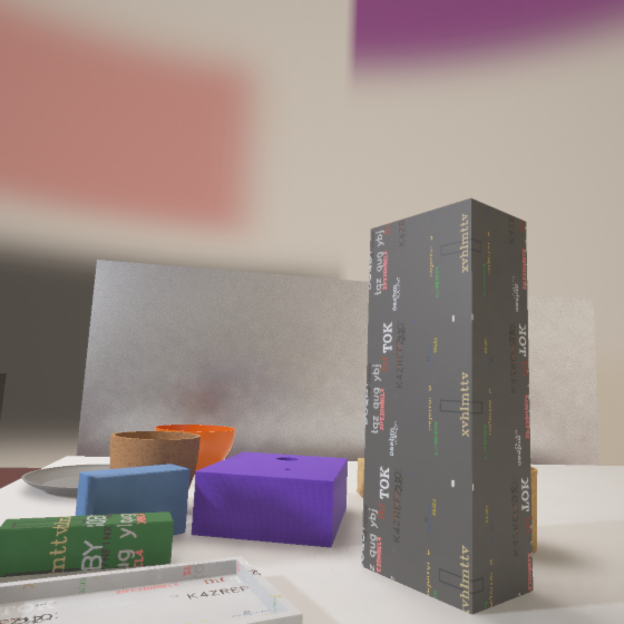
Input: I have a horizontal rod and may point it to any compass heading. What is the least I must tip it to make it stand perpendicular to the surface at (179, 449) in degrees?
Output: 2
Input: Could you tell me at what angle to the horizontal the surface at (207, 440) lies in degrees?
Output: 82
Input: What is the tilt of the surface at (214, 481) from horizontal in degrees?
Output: 90
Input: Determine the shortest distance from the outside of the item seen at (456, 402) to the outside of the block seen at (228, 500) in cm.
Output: 4.5
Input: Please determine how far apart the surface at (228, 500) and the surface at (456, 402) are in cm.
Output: 21.8
